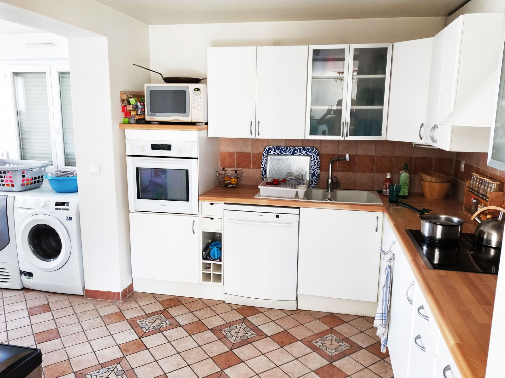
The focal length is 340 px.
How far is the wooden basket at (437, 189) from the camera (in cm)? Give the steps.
Edge pixels: (420, 184), (450, 185)
Physical size ≈ 24.2 cm
Apparent size = √((450 − 420)² + (185 − 184)²) = 30 px
Distance from the camera = focal length × physical size ÷ apparent size = 340 × 24.2 ÷ 30 = 274.3 cm
